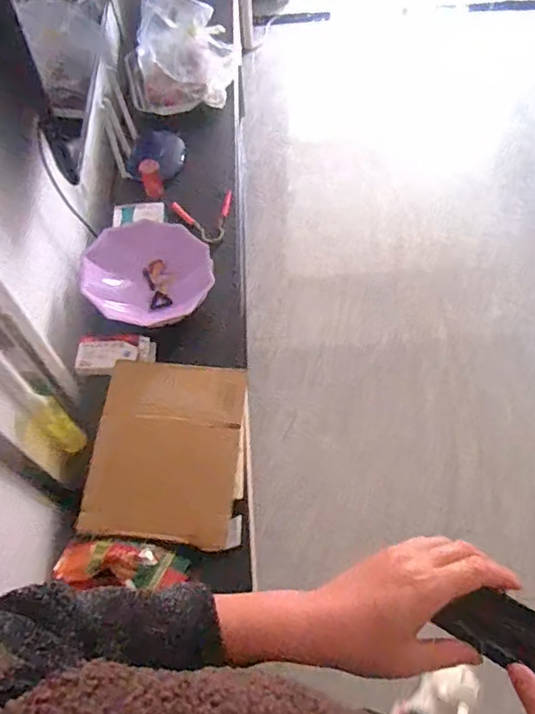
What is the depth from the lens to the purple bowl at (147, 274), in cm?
123.5
